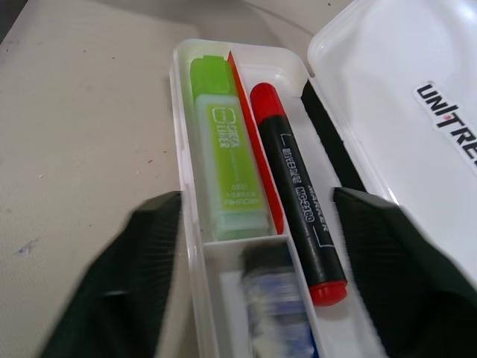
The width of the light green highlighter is 2.4 centimetres.
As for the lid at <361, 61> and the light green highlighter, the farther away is the lid.
